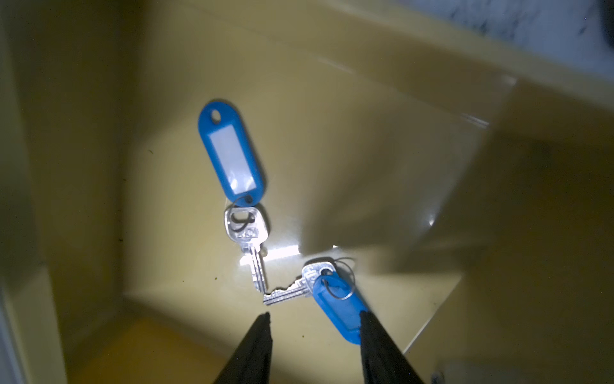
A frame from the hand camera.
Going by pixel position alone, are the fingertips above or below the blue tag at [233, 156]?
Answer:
The fingertips appear below the blue tag at [233, 156] in the 2D image.
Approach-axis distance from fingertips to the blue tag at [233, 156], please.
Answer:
Around 4.1 cm forward.
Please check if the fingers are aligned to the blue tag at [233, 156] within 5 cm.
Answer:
No.
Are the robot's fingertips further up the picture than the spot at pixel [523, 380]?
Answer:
Yes.
